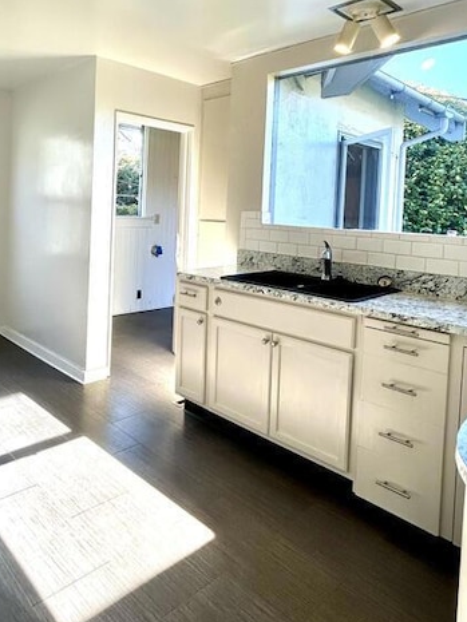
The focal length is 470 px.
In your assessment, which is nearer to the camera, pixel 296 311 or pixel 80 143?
pixel 296 311

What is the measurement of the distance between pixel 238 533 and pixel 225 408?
83 cm

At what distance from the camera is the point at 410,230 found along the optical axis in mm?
2660

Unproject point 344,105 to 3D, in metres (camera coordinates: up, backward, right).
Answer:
(1.37, -2.98, 0.72)

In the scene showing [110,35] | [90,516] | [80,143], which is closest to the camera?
[90,516]

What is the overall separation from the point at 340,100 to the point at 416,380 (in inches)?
73.6

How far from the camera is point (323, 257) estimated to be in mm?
2874

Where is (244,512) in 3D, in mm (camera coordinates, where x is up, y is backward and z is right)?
(-859, -2326, 29)

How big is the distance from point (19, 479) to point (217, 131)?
290cm

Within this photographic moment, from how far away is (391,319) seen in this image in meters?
2.15

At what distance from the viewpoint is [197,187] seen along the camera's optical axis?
157 inches

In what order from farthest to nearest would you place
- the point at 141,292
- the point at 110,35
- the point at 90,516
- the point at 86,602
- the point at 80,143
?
the point at 141,292 > the point at 80,143 > the point at 110,35 > the point at 90,516 > the point at 86,602

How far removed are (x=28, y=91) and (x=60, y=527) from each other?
3.63 metres

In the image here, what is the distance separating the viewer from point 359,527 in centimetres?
233

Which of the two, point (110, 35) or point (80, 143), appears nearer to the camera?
point (110, 35)

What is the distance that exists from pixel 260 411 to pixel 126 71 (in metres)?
2.58

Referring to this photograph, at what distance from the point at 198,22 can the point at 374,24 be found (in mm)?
982

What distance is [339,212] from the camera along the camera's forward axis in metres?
3.02

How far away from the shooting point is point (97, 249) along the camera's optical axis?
3411 mm

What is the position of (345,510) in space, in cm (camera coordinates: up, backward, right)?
(-87, -245, 49)

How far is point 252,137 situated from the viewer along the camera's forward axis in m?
3.18

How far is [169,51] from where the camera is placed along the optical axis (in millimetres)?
2991

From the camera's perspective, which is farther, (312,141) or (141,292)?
(141,292)
